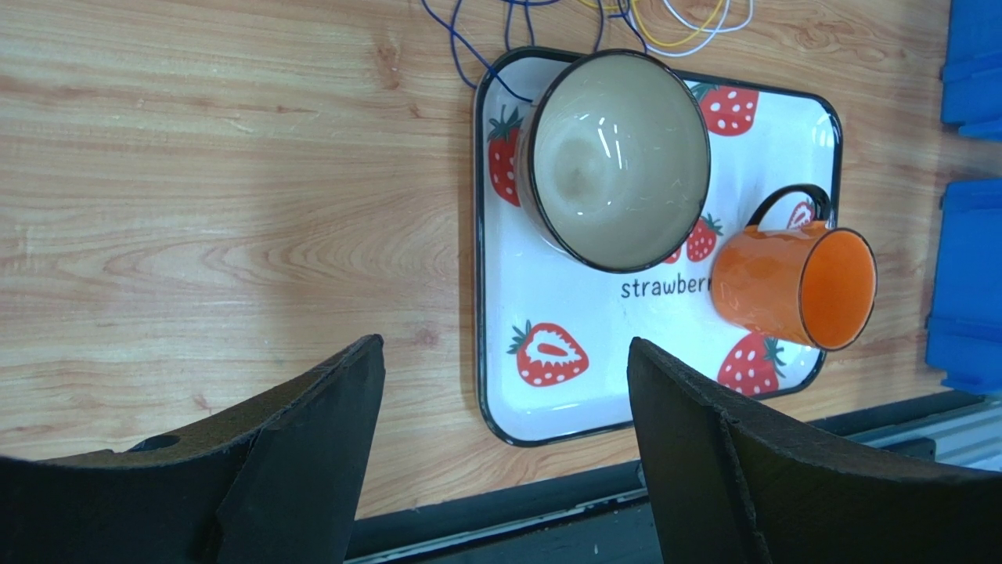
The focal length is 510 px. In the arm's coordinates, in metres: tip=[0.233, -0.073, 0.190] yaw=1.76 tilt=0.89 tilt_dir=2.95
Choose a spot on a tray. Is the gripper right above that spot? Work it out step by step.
Tray: pixel (551, 402)
Spot straight below the gripper: (385, 298)
Gap right in the image ≈ 0.119 m
Gap up in the image ≈ -0.080 m
Image right, in the arm's axes = (cos(yaw), sin(yaw)) = (cos(1.76), sin(1.76)) = (-0.188, 0.982)
Image up, in the arm's axes = (-sin(yaw), cos(yaw)) = (-0.982, -0.188)
Move = gap right × image right + gap up × image up = 0.119 × (-0.188, 0.982) + (-0.080) × (-0.982, -0.188) = (0.056, 0.132) m
Target = tip + move = (0.233, -0.073) + (0.056, 0.132) = (0.289, 0.059) m
Distance to move = √(0.056² + 0.132²) = 0.143 m
Lined up (within 0.02 m)? 0.143 ≥ 0.02, so no
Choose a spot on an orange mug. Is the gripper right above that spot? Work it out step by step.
Orange mug: pixel (794, 275)
Spot straight below the gripper: (385, 298)
Gap right in the image ≈ 0.267 m
Gap up in the image ≈ 0.015 m
Image right, in the arm's axes = (cos(yaw), sin(yaw)) = (cos(1.76), sin(1.76)) = (-0.188, 0.982)
Image up, in the arm's axes = (-sin(yaw), cos(yaw)) = (-0.982, -0.188)
Move = gap right × image right + gap up × image up = 0.267 × (-0.188, 0.982) + 0.015 × (-0.982, -0.188) = (-0.065, 0.259) m
Target = tip + move = (0.233, -0.073) + (-0.065, 0.259) = (0.168, 0.186) m
Distance to move = √((-0.065)² + 0.259²) = 0.267 m
Lined up (within 0.02 m)? 0.267 ≥ 0.02, so no
